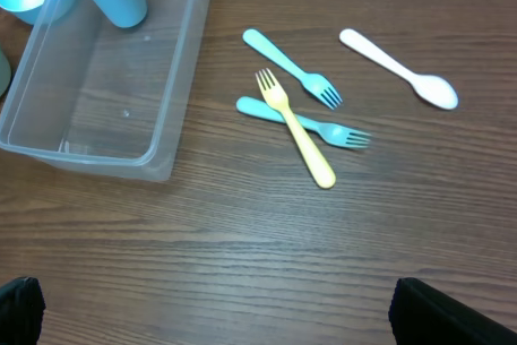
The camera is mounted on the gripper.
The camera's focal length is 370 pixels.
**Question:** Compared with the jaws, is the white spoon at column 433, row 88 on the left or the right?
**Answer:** Right

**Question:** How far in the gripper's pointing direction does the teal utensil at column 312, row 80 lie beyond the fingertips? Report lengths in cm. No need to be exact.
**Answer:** 37cm

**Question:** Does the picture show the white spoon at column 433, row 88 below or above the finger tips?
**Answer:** Above

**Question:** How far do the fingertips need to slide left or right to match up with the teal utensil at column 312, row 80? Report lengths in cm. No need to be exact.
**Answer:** 12cm right

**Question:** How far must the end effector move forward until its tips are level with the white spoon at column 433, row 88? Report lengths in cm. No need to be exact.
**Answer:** 34cm

